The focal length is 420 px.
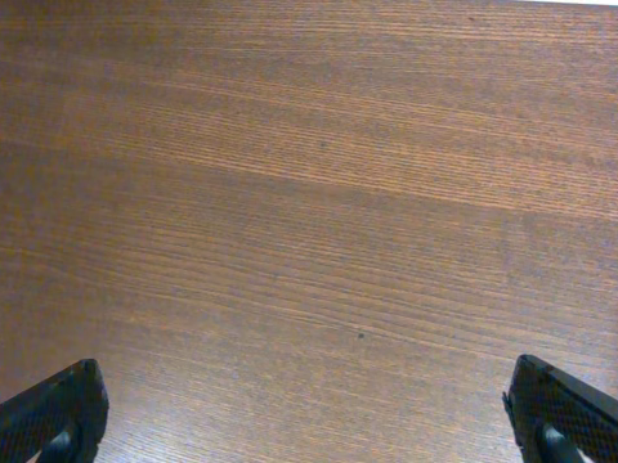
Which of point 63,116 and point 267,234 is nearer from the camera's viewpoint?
point 267,234

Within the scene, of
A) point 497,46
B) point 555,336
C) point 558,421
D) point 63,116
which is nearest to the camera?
point 558,421

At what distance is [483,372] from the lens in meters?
0.287

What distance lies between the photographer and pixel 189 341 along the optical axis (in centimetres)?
32.3

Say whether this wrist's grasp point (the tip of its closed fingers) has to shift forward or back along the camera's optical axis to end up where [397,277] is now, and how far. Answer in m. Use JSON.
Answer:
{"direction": "forward", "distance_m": 0.206}

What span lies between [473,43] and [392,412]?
0.900 feet

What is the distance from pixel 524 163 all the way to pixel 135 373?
332 mm

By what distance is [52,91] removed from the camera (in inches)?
14.15

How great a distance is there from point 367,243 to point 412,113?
0.334ft

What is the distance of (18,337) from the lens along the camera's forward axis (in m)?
0.347

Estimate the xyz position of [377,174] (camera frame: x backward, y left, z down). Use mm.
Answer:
(-309, -51, -42)

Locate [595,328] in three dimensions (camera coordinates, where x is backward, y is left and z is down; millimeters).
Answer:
(-278, -193, 66)

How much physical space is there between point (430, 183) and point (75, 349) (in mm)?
309

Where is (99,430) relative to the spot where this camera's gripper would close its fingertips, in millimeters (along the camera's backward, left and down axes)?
(2, 47, 11)

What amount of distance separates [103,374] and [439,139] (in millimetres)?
318

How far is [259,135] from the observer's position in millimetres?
326

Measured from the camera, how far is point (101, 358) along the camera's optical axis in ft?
1.096

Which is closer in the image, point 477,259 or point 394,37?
point 477,259

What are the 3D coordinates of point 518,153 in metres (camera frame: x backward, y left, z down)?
(-0.294, -0.148, -0.055)

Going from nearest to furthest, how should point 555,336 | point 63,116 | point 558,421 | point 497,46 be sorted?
1. point 558,421
2. point 555,336
3. point 497,46
4. point 63,116

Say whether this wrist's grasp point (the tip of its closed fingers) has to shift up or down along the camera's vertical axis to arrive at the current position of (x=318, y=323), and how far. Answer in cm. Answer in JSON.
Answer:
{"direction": "down", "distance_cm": 3.4}

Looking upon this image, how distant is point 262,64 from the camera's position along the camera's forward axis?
0.330 metres

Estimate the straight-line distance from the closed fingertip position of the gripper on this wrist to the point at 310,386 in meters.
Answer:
0.225

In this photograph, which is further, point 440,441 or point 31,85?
point 31,85

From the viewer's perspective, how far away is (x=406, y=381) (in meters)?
0.295

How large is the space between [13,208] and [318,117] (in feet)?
0.893

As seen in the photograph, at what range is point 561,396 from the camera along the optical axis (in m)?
0.075
